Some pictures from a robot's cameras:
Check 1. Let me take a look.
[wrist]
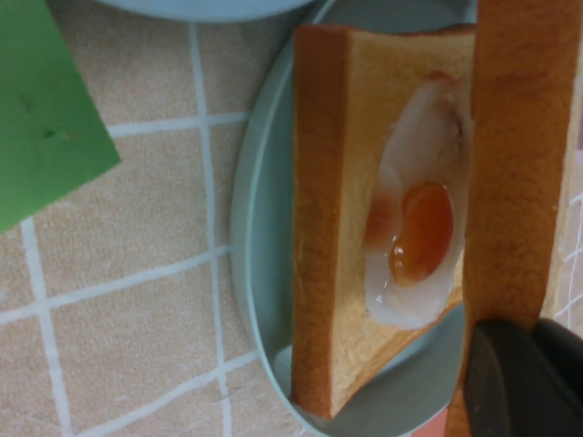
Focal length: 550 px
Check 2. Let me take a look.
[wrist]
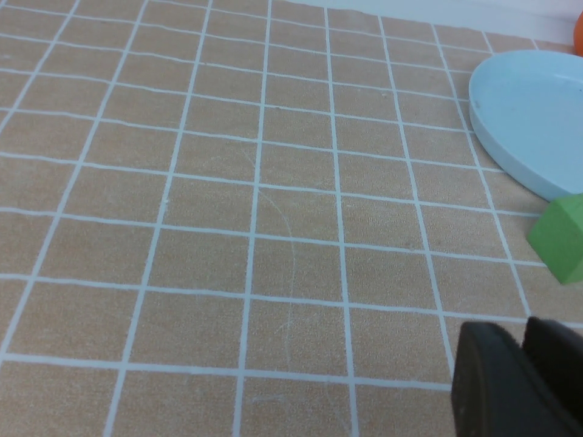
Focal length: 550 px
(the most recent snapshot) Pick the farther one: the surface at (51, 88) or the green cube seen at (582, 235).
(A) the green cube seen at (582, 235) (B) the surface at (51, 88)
(B) the surface at (51, 88)

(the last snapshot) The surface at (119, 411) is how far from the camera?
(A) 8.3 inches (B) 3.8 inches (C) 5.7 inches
(A) 8.3 inches

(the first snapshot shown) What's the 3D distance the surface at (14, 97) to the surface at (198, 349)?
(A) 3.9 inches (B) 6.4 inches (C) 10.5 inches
(A) 3.9 inches

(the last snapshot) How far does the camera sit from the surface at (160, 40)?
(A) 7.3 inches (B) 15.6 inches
(B) 15.6 inches

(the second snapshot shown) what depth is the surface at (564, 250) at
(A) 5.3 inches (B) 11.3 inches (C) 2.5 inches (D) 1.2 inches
(B) 11.3 inches

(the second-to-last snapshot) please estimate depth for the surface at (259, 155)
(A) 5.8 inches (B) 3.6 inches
(A) 5.8 inches

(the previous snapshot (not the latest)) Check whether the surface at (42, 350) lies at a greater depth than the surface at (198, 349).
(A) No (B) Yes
(A) No

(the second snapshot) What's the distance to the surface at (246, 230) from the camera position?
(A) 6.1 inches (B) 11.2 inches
(B) 11.2 inches

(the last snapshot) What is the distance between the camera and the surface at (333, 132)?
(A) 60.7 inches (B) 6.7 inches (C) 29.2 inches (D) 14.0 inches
(D) 14.0 inches

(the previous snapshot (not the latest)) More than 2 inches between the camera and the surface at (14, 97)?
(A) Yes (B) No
(A) Yes

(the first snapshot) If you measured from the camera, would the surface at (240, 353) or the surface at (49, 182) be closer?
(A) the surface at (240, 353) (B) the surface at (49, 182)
(B) the surface at (49, 182)

